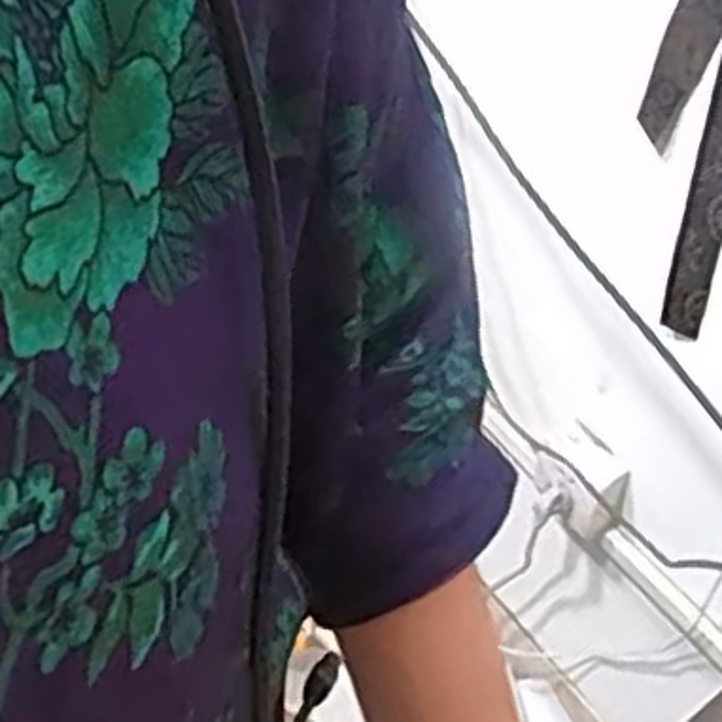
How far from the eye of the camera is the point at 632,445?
110.2cm

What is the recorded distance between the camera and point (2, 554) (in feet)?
0.686

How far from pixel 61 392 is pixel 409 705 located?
26.6cm

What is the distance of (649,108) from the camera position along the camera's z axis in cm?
90.5

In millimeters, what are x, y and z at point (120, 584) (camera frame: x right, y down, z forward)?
(-48, 44, 226)

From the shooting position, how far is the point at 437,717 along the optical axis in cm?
42.2

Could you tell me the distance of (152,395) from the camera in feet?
0.734

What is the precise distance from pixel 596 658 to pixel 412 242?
1.016 meters

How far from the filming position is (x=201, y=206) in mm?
227

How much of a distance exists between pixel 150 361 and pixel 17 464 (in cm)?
3.3

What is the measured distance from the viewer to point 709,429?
985 millimetres

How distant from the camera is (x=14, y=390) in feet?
0.648

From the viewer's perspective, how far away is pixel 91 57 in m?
0.195

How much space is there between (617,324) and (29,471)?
90.3cm

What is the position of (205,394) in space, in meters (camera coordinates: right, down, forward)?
(-0.034, 0.006, 0.238)

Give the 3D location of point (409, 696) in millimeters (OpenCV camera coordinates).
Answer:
(18, 124, 428)
